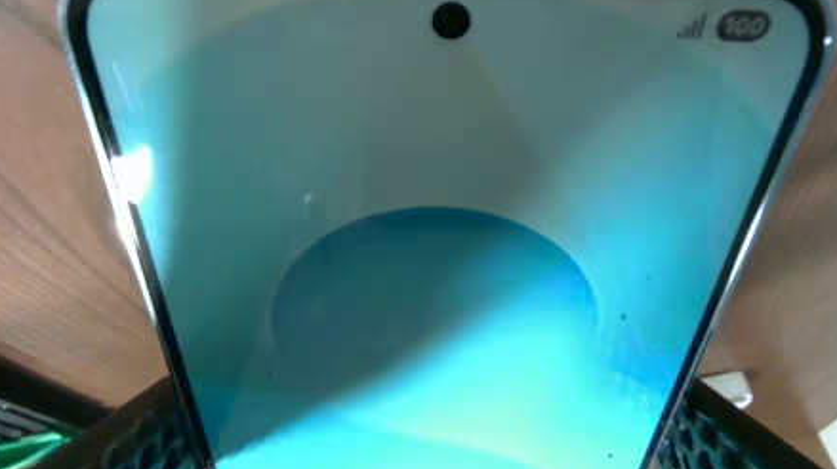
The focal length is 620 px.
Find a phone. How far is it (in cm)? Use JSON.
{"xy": [445, 136], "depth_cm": 6.4}
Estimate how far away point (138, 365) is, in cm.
41.6
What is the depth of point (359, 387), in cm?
8.6
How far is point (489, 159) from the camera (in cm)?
6.6
